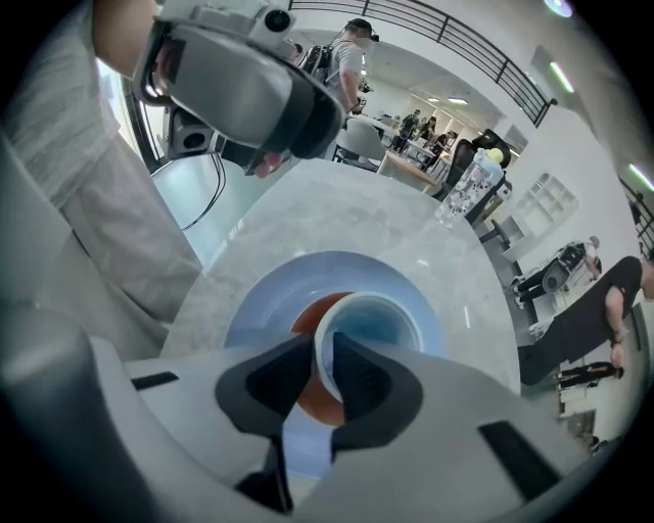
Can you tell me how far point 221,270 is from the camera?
0.622 feet

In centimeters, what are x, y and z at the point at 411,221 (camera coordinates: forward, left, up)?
(34.1, -20.9, 9.0)

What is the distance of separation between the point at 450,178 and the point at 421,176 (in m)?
0.342

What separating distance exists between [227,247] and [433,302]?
1.134 ft

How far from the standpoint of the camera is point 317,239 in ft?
0.823

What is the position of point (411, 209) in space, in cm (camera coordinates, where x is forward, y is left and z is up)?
(37.2, -23.1, 12.9)

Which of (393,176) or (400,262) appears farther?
(393,176)

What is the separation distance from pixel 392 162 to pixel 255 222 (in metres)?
0.997

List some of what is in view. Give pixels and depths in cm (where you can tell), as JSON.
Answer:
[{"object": "cup", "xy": [373, 325]}, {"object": "worktop", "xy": [336, 203], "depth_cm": 31.6}, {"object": "plate", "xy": [251, 301]}]

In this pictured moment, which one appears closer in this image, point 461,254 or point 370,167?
point 461,254

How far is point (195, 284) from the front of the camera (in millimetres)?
170

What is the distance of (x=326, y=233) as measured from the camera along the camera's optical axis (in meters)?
0.262

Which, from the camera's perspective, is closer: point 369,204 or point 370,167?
point 369,204

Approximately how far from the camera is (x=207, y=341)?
0.460ft

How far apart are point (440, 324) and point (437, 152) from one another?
463.6 cm

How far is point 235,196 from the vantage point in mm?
1380

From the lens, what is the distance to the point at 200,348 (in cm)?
13.3

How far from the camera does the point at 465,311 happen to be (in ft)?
0.747
